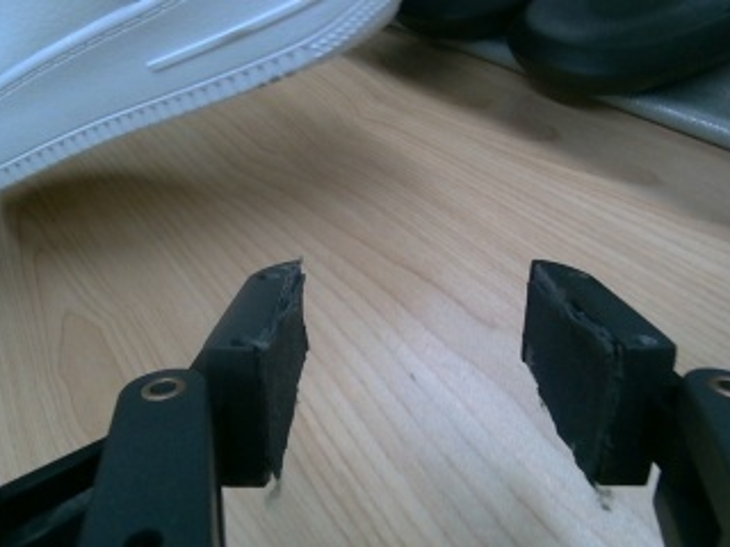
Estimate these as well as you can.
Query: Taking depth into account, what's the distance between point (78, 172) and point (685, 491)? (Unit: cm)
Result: The distance from point (78, 172) to point (685, 491) is 33.8 centimeters.
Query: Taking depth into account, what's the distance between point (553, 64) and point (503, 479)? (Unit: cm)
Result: The distance from point (553, 64) to point (503, 479) is 16.8 centimeters.
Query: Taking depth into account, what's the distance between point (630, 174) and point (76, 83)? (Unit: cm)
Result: The distance from point (630, 174) to point (76, 83) is 21.4 centimeters.
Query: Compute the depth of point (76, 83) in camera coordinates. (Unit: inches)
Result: From the lens, point (76, 83) is about 6.7 inches away.
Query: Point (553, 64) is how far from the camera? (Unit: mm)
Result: Point (553, 64) sits 210 millimeters from the camera.
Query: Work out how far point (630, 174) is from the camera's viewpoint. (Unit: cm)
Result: Looking through the camera, point (630, 174) is about 20.4 centimeters away.
